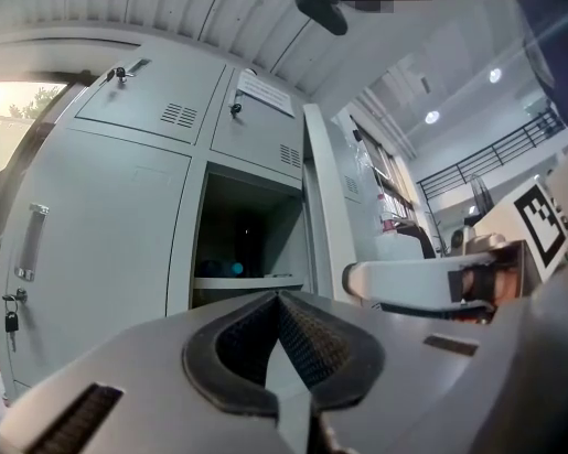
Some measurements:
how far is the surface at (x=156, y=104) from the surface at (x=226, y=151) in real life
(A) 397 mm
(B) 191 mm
B
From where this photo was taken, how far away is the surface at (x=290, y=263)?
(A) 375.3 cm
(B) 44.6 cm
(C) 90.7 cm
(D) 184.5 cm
B
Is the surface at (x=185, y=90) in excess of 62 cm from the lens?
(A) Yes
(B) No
B
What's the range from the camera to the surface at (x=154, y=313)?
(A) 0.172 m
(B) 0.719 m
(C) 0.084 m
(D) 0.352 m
A
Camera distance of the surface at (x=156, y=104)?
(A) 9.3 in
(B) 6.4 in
A
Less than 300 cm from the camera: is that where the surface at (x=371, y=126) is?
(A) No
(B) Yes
A
